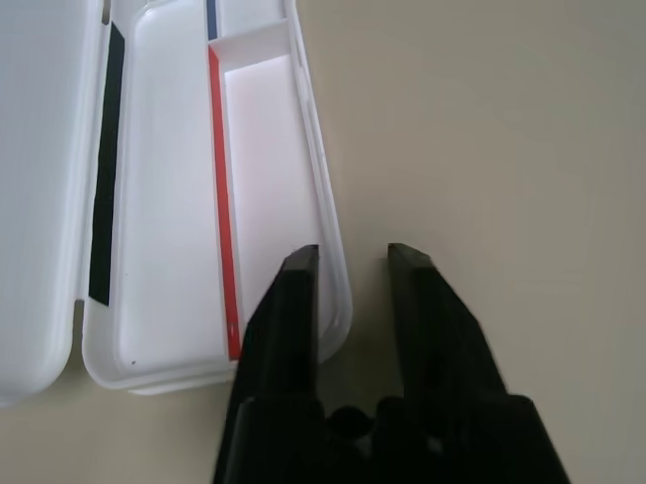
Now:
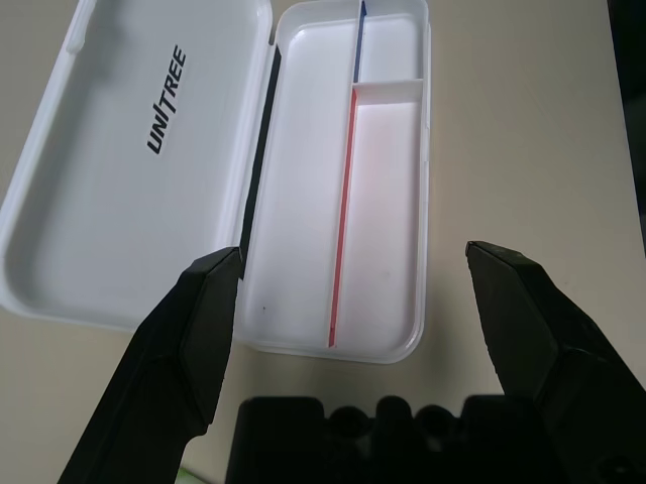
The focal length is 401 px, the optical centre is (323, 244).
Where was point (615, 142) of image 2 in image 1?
out of view
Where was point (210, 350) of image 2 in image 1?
on the gripper
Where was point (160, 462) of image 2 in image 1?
on the gripper
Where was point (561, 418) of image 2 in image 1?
on the gripper
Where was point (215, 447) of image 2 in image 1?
out of view
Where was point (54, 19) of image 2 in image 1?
out of view
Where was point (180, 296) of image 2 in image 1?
on the gripper
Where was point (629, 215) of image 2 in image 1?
out of view
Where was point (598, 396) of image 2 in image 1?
on the gripper
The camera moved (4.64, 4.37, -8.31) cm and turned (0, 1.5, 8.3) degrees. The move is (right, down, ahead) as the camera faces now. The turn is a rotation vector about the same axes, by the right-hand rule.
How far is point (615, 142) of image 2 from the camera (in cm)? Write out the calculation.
In image 1: out of view, so can't triangulate
Estimated depth ~ 18.5 cm
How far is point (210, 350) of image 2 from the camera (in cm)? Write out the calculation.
In image 1: it moves with the camera, so can't triangulate
Estimated depth ~ 9.6 cm
